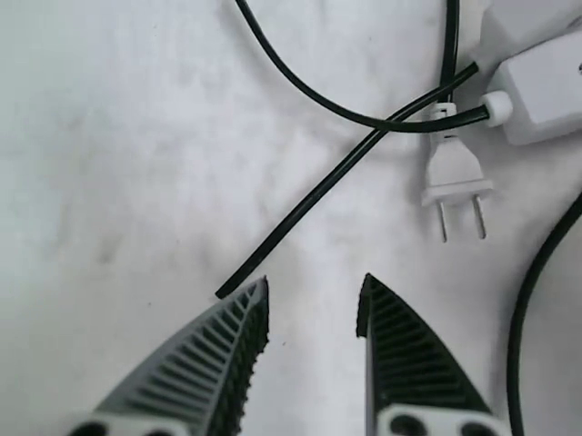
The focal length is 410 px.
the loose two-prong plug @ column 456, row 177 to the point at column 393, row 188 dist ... 20 mm
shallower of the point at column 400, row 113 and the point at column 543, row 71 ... the point at column 543, row 71
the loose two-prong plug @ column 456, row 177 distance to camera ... 131 mm
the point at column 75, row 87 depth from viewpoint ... 158 mm
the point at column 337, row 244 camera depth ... 142 mm
